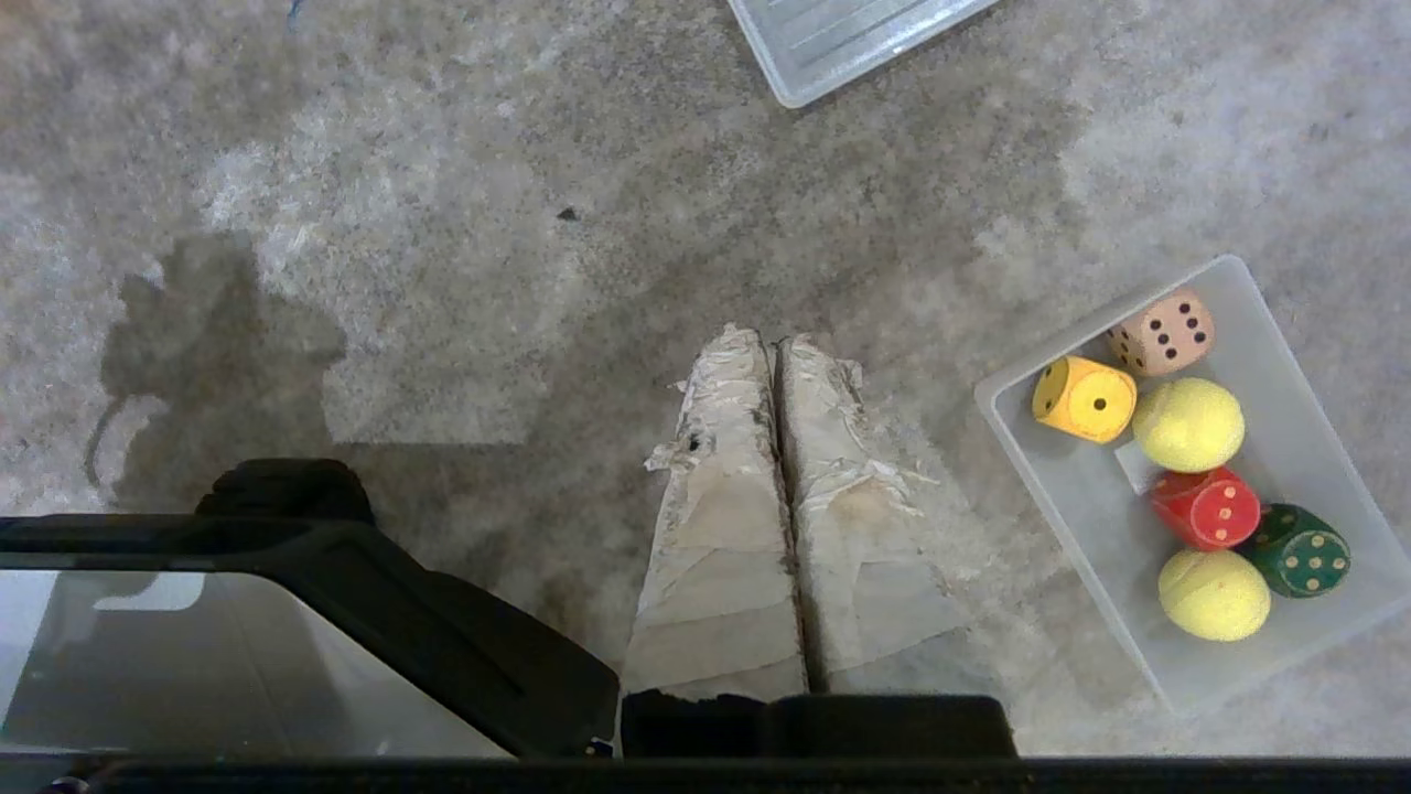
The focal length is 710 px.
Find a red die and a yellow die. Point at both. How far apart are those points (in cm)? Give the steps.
Red die: pixel (1207, 503), depth ≈ 48.1 cm
Yellow die: pixel (1085, 395), depth ≈ 47.4 cm
Difference across the image ≈ 11.5 cm
Depth difference = 48.1 - 47.4 = 0.7 cm
Total distance = √(difference across the image² + depth difference²) = √(11.5² + 0.7²) = 11.5 cm
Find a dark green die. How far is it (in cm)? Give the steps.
Location: (1295, 549)
Edges: (1270, 588), (1321, 520)
Apparent size = √((1321 - 1270)² + (588 - 520)²) = 85 px
Physical size ≈ 5.6 cm
Distance from the camera = focal length · physical size / apparent size = 710 · 5.6 / 85 = 46.8 cm
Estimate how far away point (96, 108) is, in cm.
53.7
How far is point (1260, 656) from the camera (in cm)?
48.7
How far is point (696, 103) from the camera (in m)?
0.513
